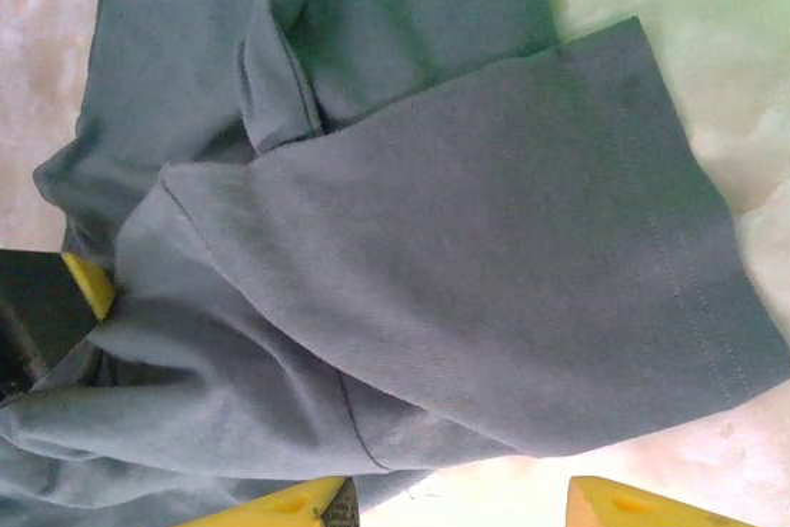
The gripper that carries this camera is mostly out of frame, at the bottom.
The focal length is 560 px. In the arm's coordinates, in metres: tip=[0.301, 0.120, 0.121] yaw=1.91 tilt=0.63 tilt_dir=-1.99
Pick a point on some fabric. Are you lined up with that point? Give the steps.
Fabric: at (389, 277)
Spot straight below the gripper: (602, 393)
Gap right in the image ≈ -0.066 m
Gap up in the image ≈ 0.037 m
Image right, in the arm's axes = (cos(yaw), sin(yaw)) = (cos(1.91), sin(1.91)) = (-0.333, 0.943)
Image up, in the arm's axes = (-sin(yaw), cos(yaw)) = (-0.943, -0.333)
Move = gap right × image right + gap up × image up = -0.066 × (-0.333, 0.943) + 0.037 × (-0.943, -0.333) = (-0.013, -0.075) m
Target = tip + move = (0.301, 0.120) + (-0.013, -0.075) = (0.288, 0.045) m
Length of the move = √((-0.013)² + (-0.075)²) = 0.076 m
Lined up (within 0.02 m)? 0.076 ≥ 0.02, so no
